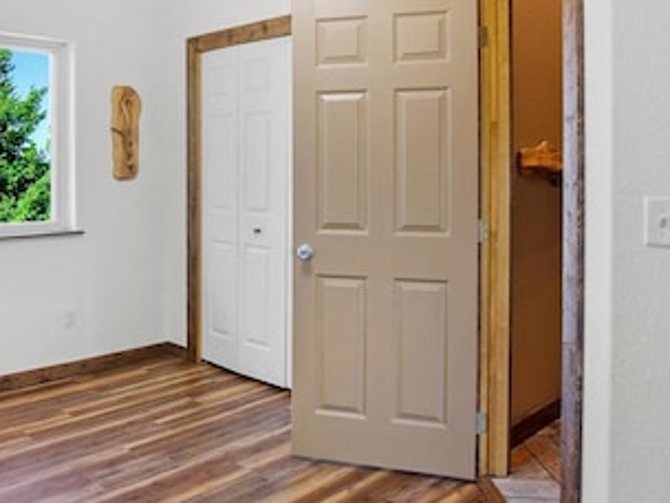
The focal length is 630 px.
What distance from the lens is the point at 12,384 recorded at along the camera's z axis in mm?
3555

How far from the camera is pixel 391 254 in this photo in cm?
281

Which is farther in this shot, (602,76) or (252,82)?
(252,82)

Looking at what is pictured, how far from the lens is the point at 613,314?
1825 mm

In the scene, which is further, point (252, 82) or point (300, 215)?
point (252, 82)

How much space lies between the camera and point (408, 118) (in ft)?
8.91

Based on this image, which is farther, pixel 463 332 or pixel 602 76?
pixel 463 332

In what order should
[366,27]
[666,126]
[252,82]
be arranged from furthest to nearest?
[252,82]
[366,27]
[666,126]

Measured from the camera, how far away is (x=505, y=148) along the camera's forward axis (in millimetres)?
2729

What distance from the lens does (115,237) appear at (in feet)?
13.3

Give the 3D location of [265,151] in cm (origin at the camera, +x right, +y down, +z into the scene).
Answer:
(-43, -61, 375)

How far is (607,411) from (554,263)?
5.55 feet

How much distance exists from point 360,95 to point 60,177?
2.14 meters

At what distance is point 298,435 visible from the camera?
2.99 meters

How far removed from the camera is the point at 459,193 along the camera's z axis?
8.91ft

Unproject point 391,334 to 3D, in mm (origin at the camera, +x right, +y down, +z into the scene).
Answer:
(210, 339, 2862)

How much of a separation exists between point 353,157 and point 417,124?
0.30m

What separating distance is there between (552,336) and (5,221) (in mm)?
3109

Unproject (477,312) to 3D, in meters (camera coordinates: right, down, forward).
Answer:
(0.54, 0.23, 2.78)

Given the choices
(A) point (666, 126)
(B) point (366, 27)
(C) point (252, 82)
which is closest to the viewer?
(A) point (666, 126)

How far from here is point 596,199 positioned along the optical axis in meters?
1.86

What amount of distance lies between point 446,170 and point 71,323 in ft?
8.29

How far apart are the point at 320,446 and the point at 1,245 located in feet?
6.96
